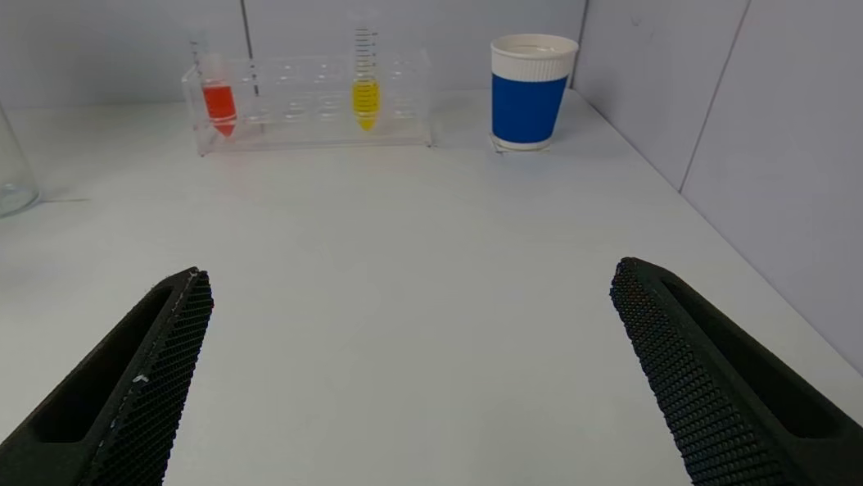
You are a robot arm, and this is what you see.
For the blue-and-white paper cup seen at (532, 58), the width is 6 cm.
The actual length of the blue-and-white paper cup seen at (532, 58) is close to 11 cm.
